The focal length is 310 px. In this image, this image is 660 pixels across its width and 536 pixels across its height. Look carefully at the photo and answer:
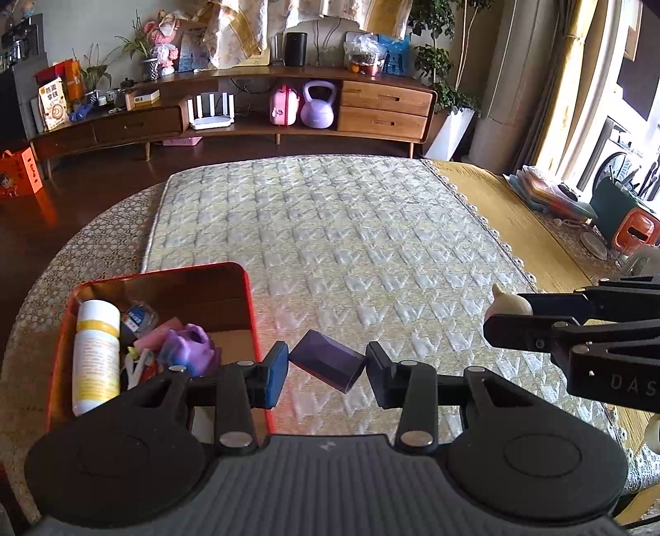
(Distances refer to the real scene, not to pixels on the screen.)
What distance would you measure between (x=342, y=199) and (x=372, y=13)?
151.7cm

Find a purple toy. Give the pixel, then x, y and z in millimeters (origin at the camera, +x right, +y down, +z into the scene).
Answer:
[190,351], at (-103, 58, 213)

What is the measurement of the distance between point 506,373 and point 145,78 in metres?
1.956

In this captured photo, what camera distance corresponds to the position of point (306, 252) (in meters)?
0.380

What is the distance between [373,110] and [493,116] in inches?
29.74

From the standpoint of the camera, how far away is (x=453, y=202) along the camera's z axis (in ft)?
1.668

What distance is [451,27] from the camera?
3.761 feet

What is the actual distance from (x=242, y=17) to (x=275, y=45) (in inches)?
10.58

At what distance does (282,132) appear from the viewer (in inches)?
58.98

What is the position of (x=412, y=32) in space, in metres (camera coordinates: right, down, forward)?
(0.477, -1.344, 1.272)

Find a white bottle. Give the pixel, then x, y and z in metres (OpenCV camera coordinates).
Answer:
[95, 354], at (-0.191, 0.066, 0.197)

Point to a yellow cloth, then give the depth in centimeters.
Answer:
(527, 230), 48.6 centimeters

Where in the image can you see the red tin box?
(247, 297)

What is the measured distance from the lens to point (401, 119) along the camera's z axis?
4.897ft

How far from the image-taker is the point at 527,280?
15.20 inches

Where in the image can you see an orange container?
(633, 235)

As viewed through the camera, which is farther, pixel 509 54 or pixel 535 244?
pixel 509 54

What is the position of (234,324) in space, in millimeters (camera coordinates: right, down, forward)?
(-90, 48, 291)

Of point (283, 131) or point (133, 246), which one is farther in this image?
point (283, 131)

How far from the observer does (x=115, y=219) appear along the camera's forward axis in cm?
40.4

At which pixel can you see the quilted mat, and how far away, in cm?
[330, 247], 39.3 cm

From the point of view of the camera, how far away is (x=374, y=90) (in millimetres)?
1373

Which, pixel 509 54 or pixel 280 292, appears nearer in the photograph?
pixel 280 292
